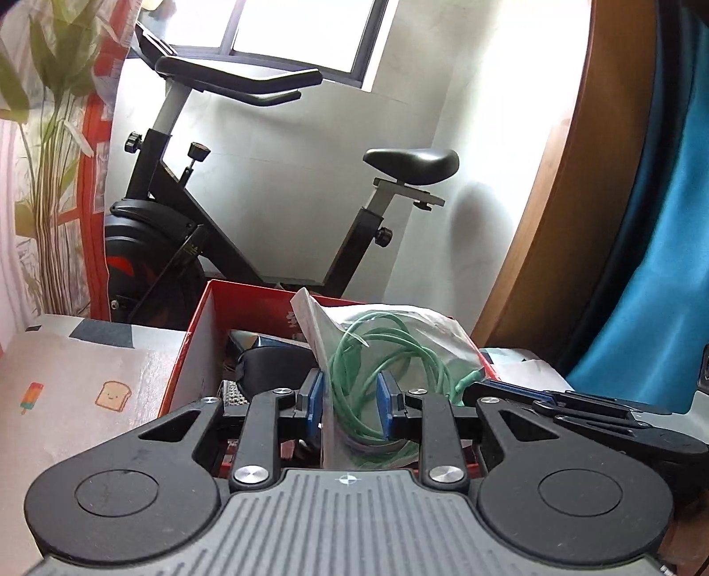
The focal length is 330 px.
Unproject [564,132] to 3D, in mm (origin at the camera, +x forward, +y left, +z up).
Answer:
(504, -438, 335)

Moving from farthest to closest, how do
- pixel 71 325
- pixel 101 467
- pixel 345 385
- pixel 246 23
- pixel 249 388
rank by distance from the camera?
pixel 246 23, pixel 71 325, pixel 249 388, pixel 345 385, pixel 101 467

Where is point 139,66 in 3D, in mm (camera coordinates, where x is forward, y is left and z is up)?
(696, 667, 733)

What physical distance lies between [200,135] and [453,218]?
0.821 meters

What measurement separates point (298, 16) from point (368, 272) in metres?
1.028

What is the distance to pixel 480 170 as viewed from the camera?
80.0 centimetres

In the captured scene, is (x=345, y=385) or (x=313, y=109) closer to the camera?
(x=345, y=385)

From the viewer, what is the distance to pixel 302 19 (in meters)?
0.869

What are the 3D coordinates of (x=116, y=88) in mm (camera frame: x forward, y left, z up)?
(432, 459, 412)

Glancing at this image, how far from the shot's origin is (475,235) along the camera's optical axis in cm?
80.4

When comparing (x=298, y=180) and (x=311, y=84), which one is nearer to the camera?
(x=311, y=84)

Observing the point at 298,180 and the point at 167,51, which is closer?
the point at 167,51

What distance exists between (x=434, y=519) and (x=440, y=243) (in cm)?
98.0

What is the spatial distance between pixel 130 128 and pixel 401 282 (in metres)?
1.092

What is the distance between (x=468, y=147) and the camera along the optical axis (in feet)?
2.786

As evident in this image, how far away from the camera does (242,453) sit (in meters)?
0.065

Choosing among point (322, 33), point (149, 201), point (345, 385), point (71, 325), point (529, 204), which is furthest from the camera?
point (322, 33)

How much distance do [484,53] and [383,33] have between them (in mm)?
358

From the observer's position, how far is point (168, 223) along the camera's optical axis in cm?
70.4

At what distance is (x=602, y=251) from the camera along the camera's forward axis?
2.132 ft

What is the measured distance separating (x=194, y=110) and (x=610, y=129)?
1.140 m

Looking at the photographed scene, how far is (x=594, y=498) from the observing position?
0.040 metres

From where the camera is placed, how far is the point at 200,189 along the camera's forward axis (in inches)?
37.85
